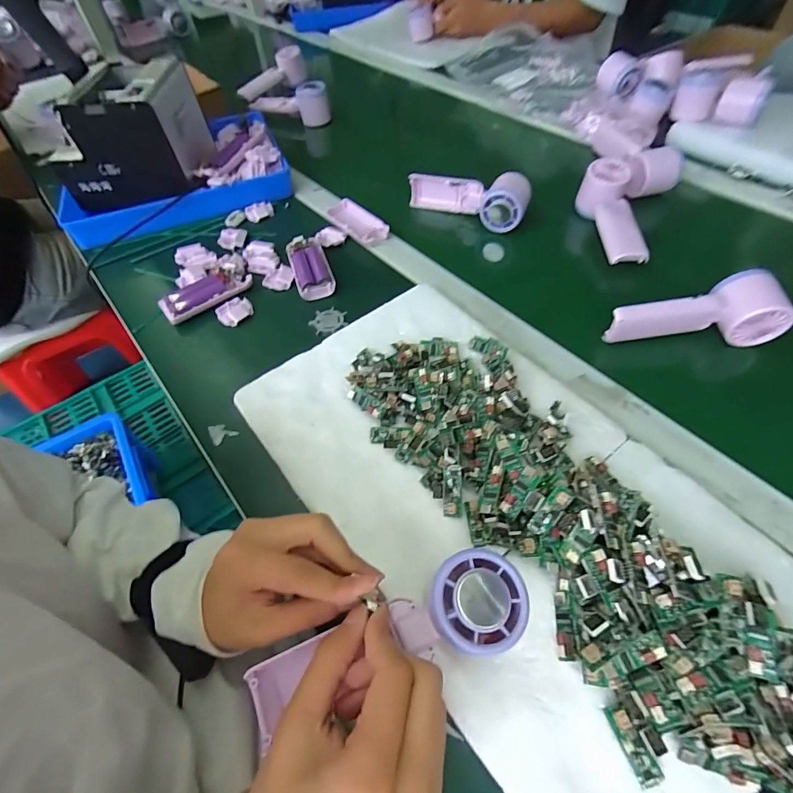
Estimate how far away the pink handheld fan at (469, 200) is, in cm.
57.2
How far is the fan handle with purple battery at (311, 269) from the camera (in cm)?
51.4
